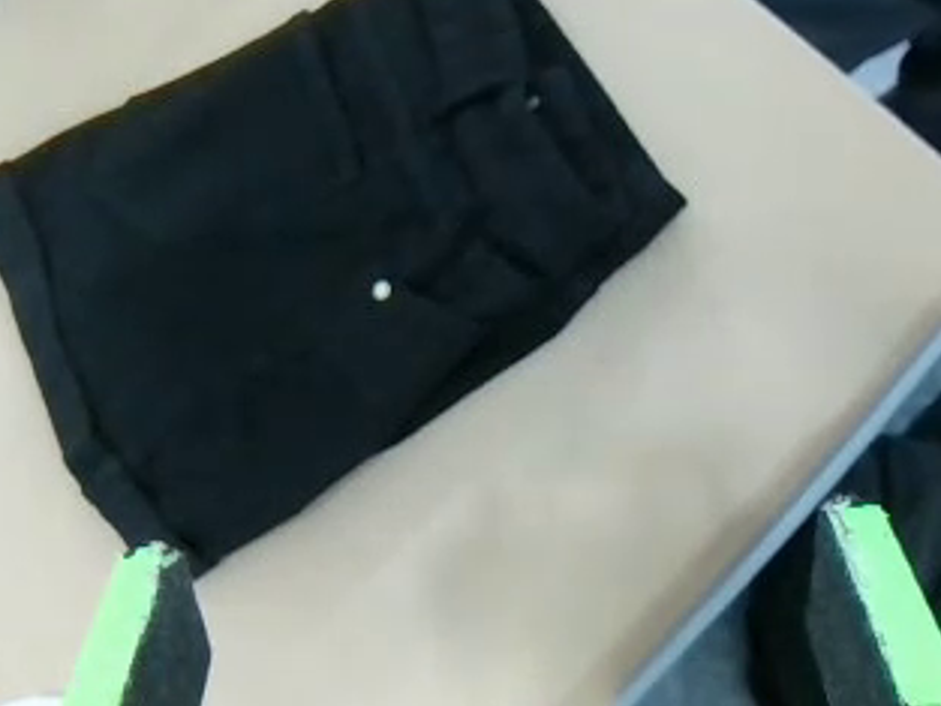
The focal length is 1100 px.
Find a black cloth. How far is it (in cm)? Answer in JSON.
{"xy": [272, 262], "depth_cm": 52.6}
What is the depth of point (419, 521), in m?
0.528
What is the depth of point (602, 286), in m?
0.547
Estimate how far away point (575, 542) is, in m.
0.524
